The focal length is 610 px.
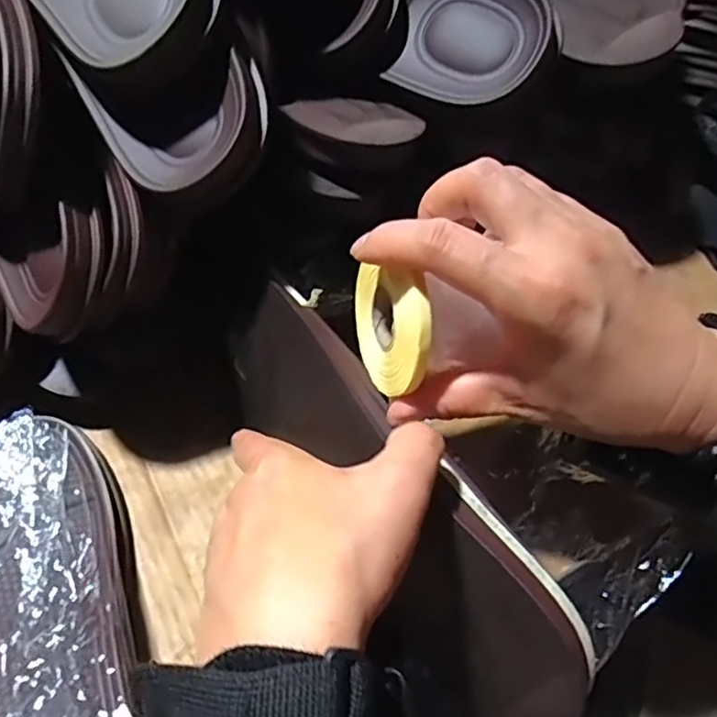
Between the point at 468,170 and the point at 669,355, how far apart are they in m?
0.101

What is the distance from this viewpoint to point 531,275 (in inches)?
8.50

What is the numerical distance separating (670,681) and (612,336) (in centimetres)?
33.3

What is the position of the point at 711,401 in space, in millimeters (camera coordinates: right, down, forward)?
(132, 16, 231)

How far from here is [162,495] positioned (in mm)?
347

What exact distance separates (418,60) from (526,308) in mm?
208

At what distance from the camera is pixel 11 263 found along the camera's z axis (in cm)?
32.5

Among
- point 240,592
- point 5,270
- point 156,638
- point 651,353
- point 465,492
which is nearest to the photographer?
point 240,592

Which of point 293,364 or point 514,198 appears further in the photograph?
point 293,364

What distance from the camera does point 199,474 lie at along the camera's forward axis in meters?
0.357

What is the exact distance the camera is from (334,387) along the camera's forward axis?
0.290 m

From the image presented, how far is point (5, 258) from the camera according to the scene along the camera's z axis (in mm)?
326

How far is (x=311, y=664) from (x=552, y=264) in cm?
15.1

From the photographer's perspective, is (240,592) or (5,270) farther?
(5,270)

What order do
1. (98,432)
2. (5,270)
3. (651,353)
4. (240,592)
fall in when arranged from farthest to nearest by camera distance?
(98,432), (5,270), (651,353), (240,592)

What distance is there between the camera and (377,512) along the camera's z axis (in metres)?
0.208

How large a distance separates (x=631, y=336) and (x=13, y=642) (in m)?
0.299

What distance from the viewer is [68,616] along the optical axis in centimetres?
27.9

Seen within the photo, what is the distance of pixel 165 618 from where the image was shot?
0.988 ft

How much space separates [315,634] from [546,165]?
1.406ft

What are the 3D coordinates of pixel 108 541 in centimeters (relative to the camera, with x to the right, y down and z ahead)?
(-12.7, 9.3, 30.5)

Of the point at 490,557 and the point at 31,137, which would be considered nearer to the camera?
the point at 490,557

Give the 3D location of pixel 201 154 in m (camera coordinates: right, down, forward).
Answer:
(-0.072, -0.093, 0.287)
